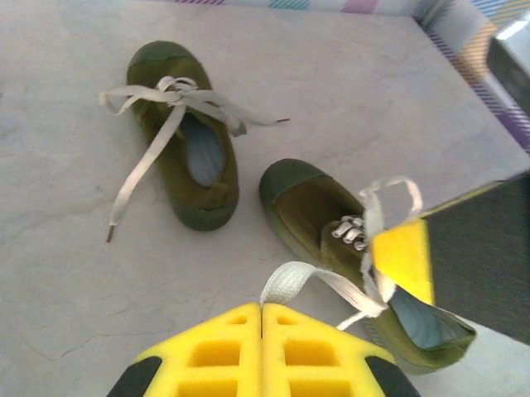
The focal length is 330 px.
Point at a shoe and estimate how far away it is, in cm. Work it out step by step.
Pixel: (313, 214)
Edges: (276, 163), (457, 361)
Size in pixels = √((457 − 276)² + (361 − 163)²) = 268 px
Real size ≈ 25.7 cm
Distance from the camera = focal length × real size ÷ size in pixels = 330 × 25.7 ÷ 268 = 31.6 cm
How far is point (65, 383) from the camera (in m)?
0.246
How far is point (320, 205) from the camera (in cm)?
35.0
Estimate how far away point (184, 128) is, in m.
0.342
